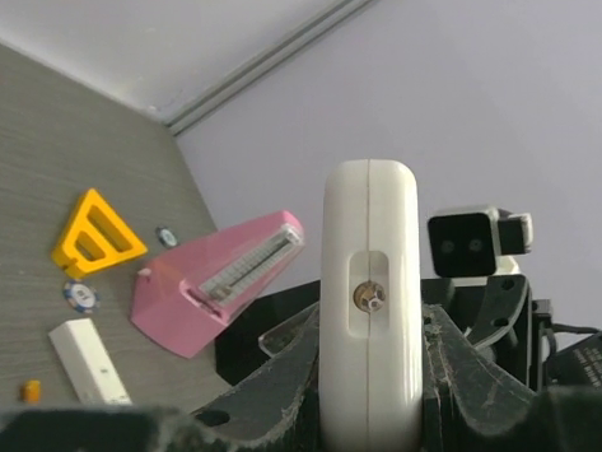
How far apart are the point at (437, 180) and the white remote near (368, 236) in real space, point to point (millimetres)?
804 millimetres.
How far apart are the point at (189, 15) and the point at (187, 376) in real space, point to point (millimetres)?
534 millimetres.
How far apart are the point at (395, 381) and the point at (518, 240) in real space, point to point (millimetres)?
262 millimetres.
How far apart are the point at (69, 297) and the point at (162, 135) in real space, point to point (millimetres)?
472 millimetres.
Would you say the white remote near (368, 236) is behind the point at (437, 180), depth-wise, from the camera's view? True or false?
False.
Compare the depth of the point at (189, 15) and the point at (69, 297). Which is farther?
The point at (189, 15).
